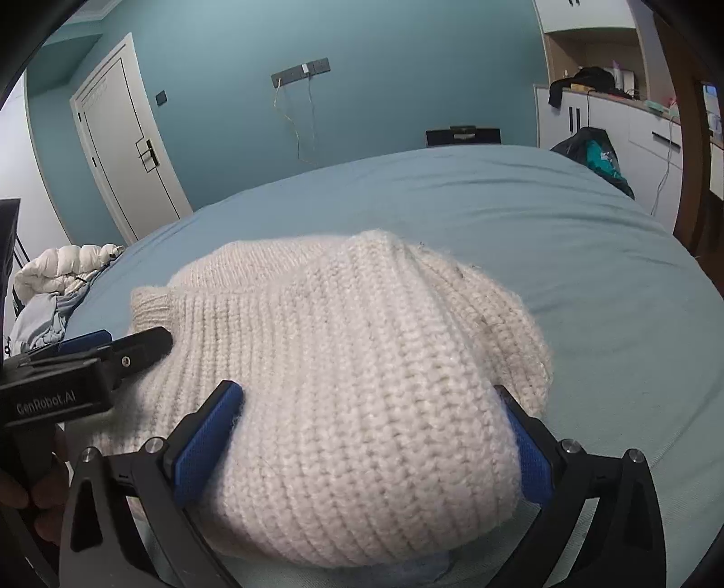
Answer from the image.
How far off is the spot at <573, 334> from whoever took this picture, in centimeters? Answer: 21.8 centimeters, roughly.
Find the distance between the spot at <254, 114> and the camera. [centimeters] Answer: It's roughly 135.4 centimeters from the lens.
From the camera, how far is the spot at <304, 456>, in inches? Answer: Its depth is about 3.0 inches.
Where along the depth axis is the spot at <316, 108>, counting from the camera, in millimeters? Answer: 1341 millimeters or so.
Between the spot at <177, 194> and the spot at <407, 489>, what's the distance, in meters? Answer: Somewhere around 2.347 meters.
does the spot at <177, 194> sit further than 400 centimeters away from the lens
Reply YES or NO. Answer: NO.
